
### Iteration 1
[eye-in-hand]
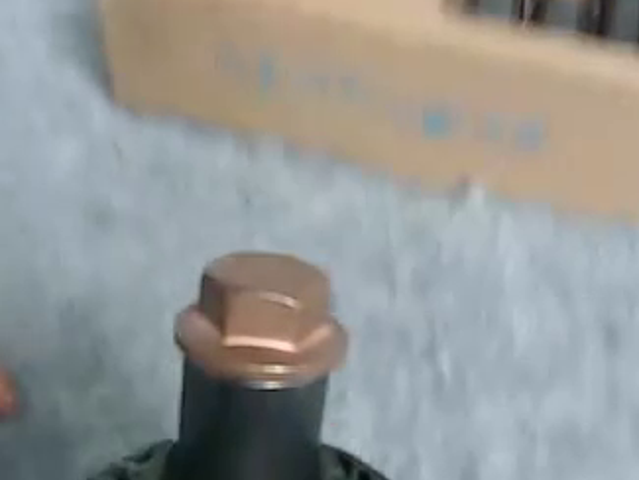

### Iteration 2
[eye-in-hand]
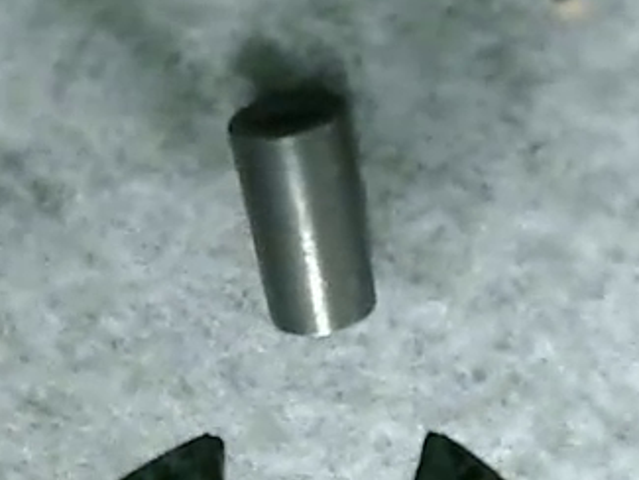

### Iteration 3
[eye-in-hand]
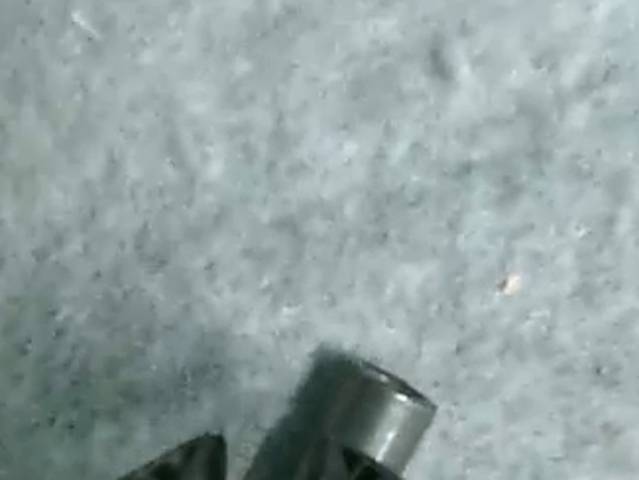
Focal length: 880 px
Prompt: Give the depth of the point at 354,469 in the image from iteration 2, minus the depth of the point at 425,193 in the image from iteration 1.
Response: -0.080 meters.

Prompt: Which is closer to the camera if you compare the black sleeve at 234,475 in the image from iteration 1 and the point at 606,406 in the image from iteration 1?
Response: The black sleeve at 234,475 in the image from iteration 1.

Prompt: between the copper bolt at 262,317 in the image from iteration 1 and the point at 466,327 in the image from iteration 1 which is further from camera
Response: The point at 466,327 in the image from iteration 1.

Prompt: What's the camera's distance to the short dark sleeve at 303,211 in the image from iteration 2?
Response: ~0.131 meters.

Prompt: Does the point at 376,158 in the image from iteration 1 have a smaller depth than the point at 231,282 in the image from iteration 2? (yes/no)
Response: No.

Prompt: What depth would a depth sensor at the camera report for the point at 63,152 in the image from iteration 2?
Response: ~0.150 meters.

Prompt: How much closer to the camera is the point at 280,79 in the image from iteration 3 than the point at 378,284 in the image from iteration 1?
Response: 0.069 meters.

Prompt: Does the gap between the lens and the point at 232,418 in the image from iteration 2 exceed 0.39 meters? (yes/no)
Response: No.

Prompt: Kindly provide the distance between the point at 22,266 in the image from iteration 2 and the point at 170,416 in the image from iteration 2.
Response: ~0.040 meters.

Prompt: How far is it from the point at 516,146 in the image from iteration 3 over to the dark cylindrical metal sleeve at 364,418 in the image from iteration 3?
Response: ~0.053 meters.

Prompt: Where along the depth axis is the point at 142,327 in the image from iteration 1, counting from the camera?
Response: ~0.223 meters.

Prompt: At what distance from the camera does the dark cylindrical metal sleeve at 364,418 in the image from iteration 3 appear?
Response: ~0.149 meters.

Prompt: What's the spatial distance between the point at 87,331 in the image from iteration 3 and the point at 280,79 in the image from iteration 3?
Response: ~0.059 meters.

